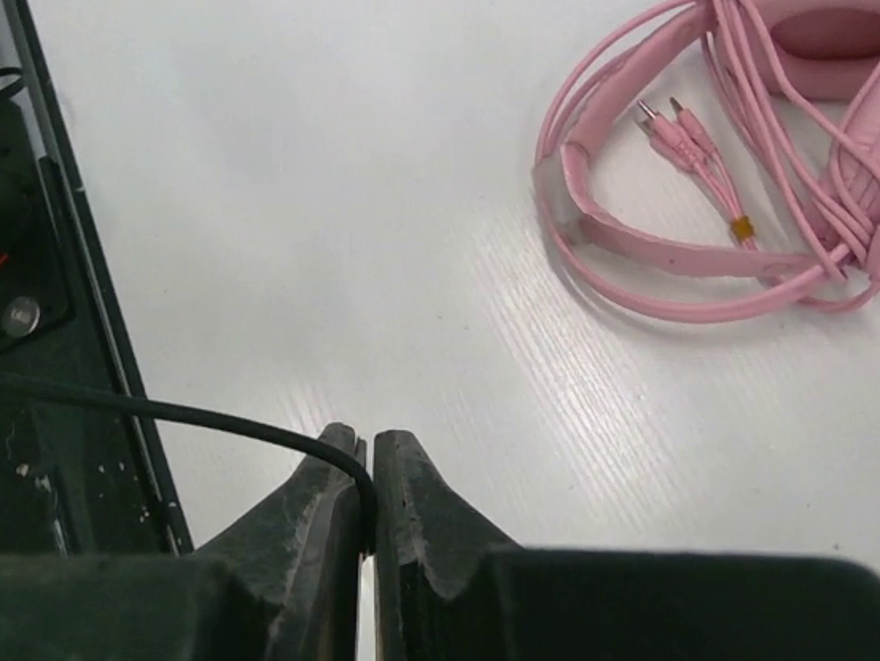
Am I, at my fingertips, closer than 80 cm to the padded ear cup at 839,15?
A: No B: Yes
B
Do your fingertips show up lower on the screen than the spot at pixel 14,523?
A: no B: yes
A
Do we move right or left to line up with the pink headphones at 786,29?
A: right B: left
A
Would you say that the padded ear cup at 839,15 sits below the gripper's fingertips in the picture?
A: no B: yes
A
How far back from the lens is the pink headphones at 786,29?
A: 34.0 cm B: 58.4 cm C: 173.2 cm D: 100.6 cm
A
